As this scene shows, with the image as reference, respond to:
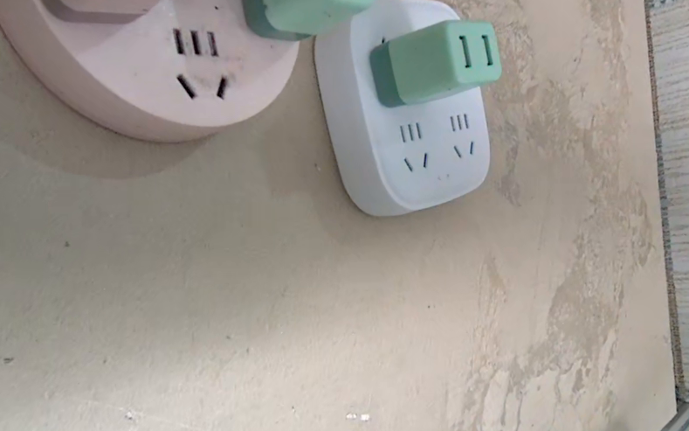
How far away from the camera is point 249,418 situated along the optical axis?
10.01 inches

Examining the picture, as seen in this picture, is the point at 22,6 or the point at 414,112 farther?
the point at 414,112

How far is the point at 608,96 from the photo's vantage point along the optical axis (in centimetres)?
53.1

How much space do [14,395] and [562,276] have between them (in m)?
0.37

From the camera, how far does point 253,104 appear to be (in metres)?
0.24

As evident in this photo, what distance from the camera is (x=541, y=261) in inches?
16.67

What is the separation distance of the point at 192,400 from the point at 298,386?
0.05 metres

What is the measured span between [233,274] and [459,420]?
0.17 metres

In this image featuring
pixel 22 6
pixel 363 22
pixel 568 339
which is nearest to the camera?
pixel 22 6

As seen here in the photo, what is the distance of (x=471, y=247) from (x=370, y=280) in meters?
0.09

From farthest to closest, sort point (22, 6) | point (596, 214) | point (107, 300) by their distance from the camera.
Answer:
point (596, 214), point (107, 300), point (22, 6)

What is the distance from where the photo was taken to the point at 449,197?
0.31 meters

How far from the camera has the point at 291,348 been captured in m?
0.27

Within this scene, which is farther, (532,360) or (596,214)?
(596,214)

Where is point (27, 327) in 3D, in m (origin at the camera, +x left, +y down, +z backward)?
(0.098, 0.035, -0.209)

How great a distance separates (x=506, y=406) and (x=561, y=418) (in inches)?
3.11

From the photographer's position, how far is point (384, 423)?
30.2 centimetres

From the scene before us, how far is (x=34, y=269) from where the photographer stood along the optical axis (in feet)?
0.70

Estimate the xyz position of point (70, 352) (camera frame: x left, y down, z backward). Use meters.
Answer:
(0.089, 0.044, -0.216)

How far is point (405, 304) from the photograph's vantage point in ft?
1.06

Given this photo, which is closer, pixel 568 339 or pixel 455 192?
pixel 455 192

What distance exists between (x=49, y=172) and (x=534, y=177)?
0.32m

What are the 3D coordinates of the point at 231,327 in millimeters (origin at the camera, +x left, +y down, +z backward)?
(44, 44, -255)
